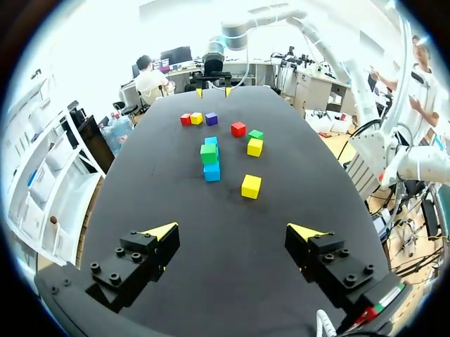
the green cube at 208,151/the purple cube at 211,117 farther from lens	The purple cube
width of the yellow cube at 250,186	3.2 centimeters
range to the red cube at 238,128	39.7 centimeters
